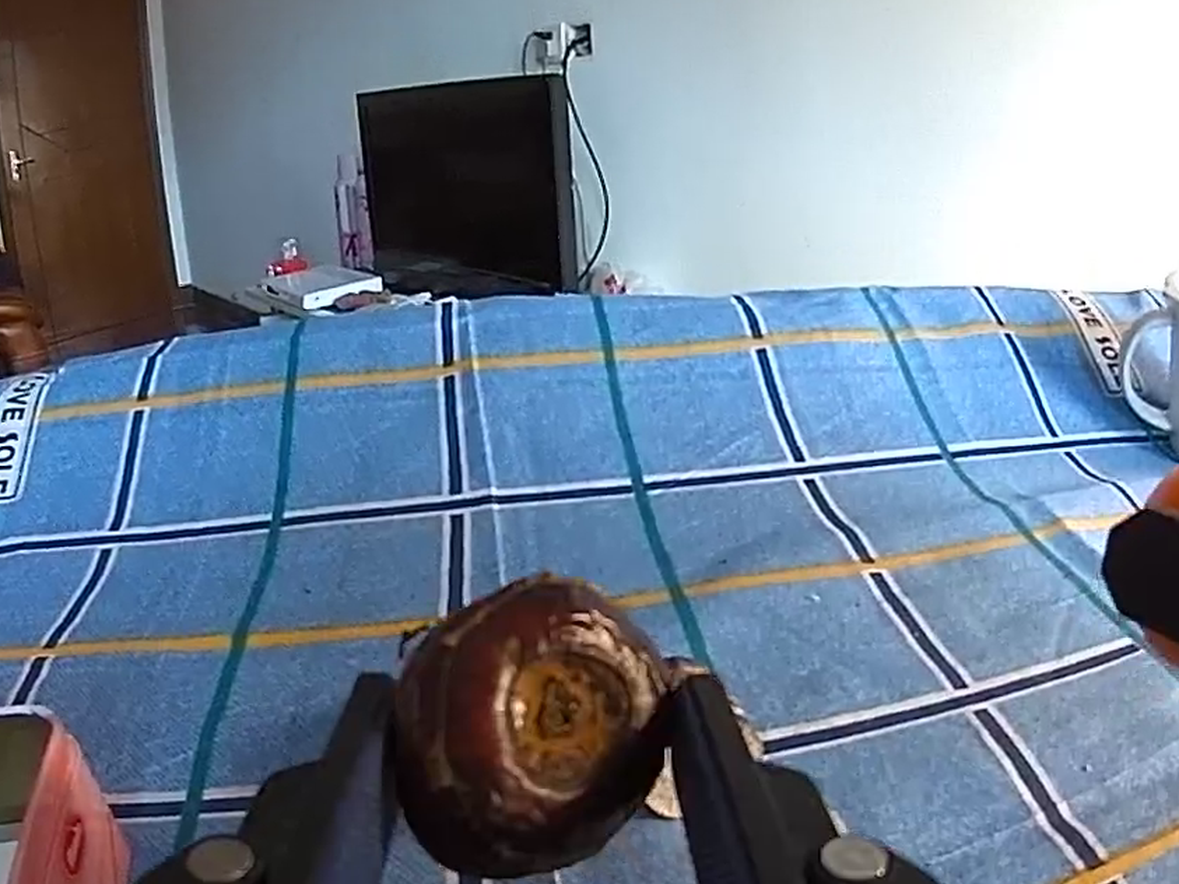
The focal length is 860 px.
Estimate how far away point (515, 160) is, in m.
1.65
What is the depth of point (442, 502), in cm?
36.3
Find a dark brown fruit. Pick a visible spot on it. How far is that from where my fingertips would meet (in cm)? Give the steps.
Where the fingertips would meet: pixel (535, 705), depth: about 13.1 cm
Dark brown fruit: pixel (526, 701), depth: about 10.7 cm
Ahead = object depth - fingertip depth = 10.7 - 13.1 = -2.4 cm
Right of the fingertips: about -0.1 cm
Down from the fingertips: about -0.7 cm
Straight-line distance = sqrt(ahead^2 + right^2 + down^2) = sqrt((-2.4)^2 + (-0.1)^2 + (-0.7)^2) = 2.5 cm
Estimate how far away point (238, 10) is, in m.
2.88
